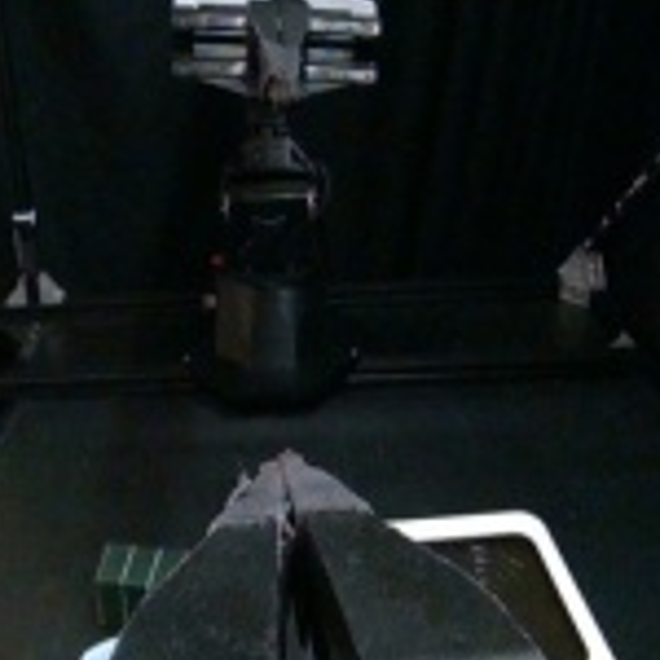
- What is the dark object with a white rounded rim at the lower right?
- It looks like a tray or shallow container with a white rim, though it is partly hidden by the gripper.
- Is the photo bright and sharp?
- No, it is dark and rather blurry.
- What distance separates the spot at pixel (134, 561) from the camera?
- Around 49.4 cm
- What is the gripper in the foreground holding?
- Nothing that can be seen.
